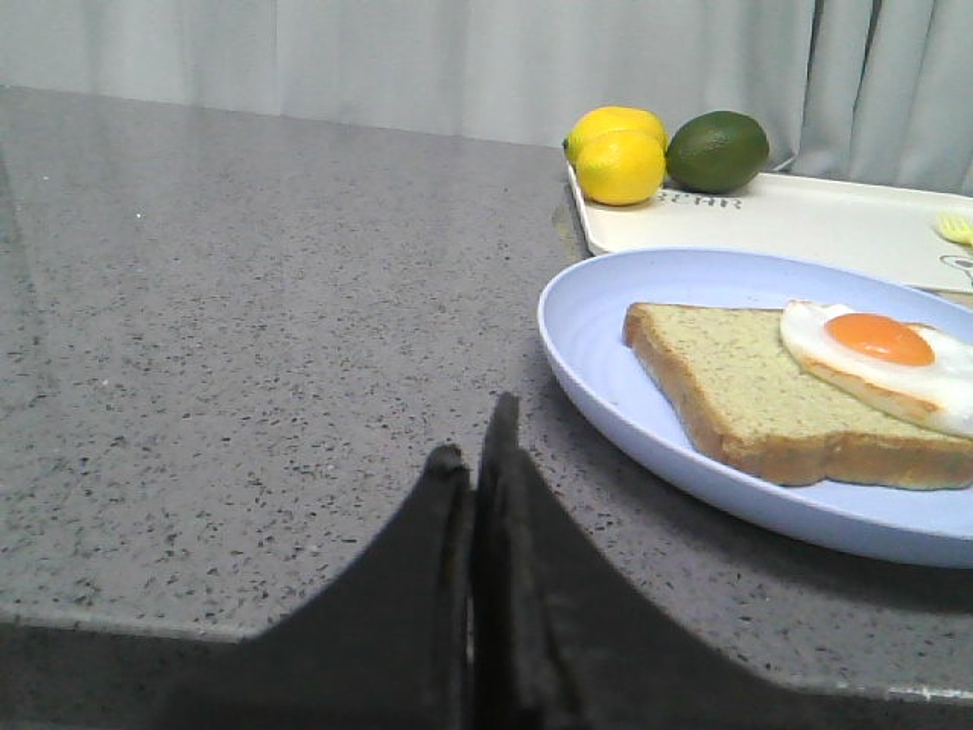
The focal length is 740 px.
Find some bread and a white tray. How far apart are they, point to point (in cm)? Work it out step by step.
Bread: at (757, 414), depth: about 25.9 cm
White tray: at (870, 228), depth: about 58.3 cm
Offset across the image: about 23.0 cm
Depth offset = 58.3 - 25.9 = 32.4 cm
Straight-line distance = sqrt(offset across the image^2 + depth offset^2) = sqrt(23.0^2 + 32.4^2) = 39.7 cm
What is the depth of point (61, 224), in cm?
42.5
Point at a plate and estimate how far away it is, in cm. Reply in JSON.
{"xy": [900, 525], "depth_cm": 19.7}
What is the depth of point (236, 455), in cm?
24.9
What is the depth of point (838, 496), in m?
0.255
